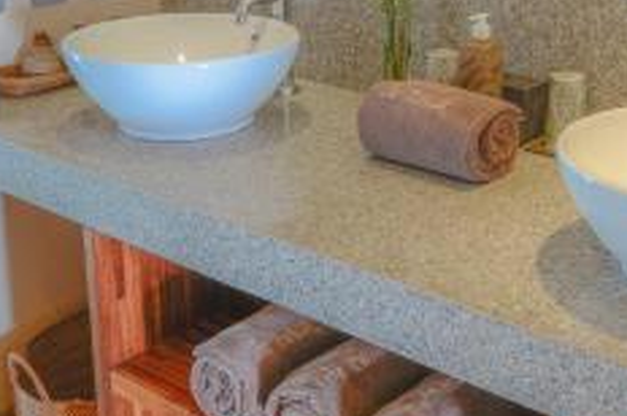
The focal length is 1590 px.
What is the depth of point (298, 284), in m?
2.104
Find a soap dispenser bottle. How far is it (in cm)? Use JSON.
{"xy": [482, 60], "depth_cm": 239.8}
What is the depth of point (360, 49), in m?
2.693
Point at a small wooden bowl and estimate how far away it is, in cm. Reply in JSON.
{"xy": [25, 82], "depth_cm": 265.3}
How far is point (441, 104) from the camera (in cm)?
227.1
